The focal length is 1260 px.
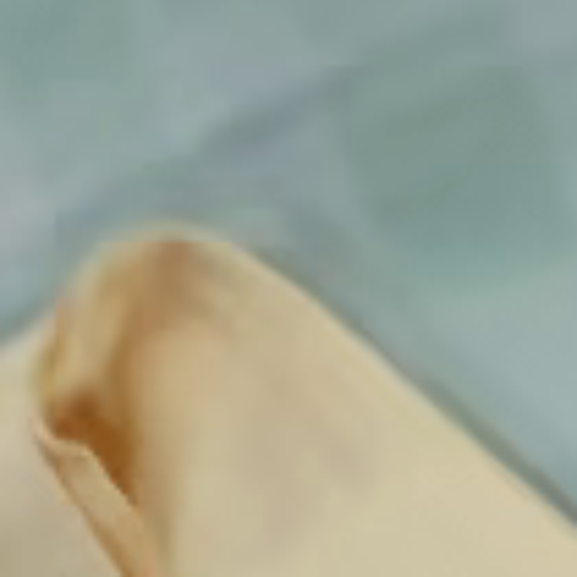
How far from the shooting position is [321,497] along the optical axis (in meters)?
0.283

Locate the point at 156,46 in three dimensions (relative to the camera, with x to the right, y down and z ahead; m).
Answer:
(-0.029, -0.054, 0.285)

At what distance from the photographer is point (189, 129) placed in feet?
0.935

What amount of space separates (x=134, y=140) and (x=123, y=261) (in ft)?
0.095

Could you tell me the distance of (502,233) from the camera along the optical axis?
0.823 feet

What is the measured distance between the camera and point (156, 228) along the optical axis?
0.295 meters

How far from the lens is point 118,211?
0.299m

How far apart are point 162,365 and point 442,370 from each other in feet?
0.240

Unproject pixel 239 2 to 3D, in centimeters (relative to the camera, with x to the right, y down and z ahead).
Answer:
(-1.1, -6.0, 27.2)

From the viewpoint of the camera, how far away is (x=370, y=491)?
0.903 feet

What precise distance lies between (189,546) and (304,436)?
0.047 m

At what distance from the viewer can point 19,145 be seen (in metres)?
0.312

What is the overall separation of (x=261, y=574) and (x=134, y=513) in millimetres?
38

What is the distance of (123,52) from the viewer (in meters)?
0.290

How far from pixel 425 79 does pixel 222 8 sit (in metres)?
0.050

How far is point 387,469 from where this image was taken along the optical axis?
27.2 centimetres

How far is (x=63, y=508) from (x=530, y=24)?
0.565 feet

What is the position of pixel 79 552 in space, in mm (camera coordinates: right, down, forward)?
(-55, 70, 327)
